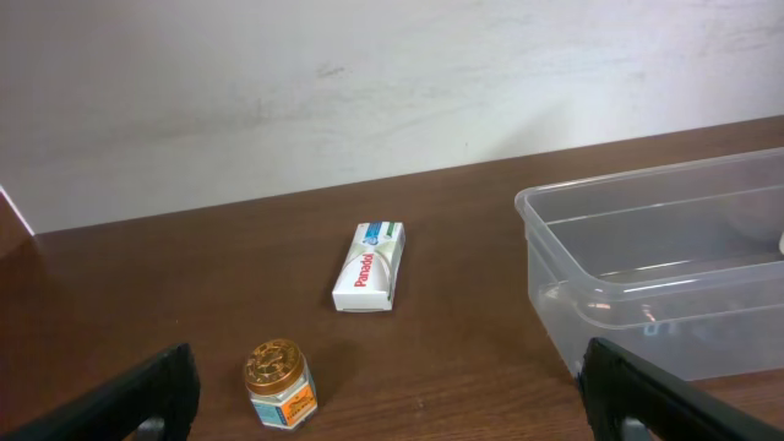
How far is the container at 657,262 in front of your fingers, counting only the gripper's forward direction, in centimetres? 22.8 centimetres.
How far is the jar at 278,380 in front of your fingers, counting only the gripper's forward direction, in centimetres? 10.8 centimetres.
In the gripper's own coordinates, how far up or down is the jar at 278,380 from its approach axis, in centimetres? Shift 12.6 centimetres down.
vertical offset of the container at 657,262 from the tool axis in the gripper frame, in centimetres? Shift 11.5 centimetres down.
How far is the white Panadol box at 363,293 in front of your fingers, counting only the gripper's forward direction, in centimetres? 21.5 centimetres.
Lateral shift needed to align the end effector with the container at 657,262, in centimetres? Roughly 23.4 centimetres right.
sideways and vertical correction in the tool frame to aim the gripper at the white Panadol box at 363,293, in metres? Move 0.026 metres left and 0.139 metres down.
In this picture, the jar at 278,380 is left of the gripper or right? left
